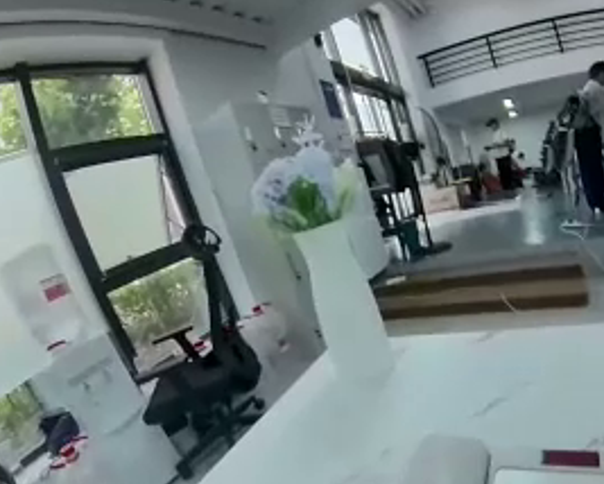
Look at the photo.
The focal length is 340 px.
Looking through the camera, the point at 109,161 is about 238 cm away.
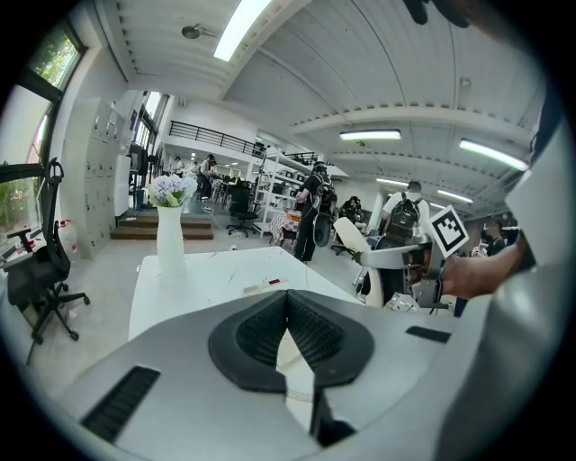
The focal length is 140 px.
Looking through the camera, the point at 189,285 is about 37 cm away.
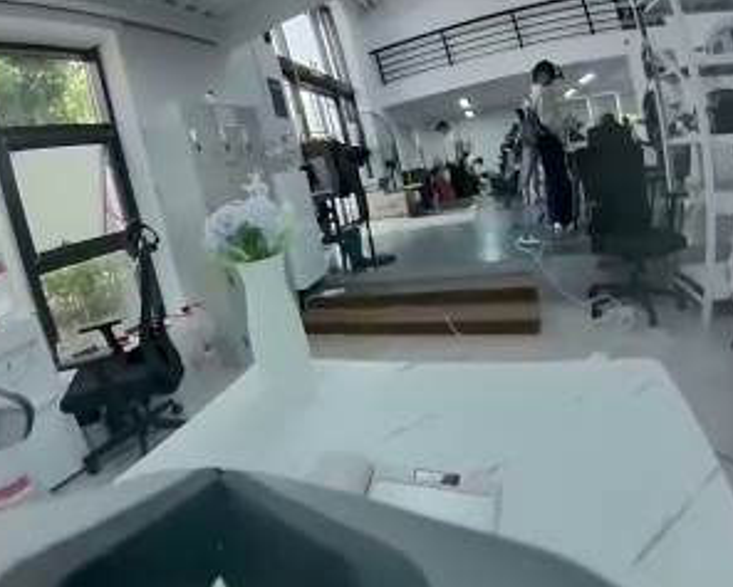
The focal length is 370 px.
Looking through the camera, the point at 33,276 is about 162 cm away.
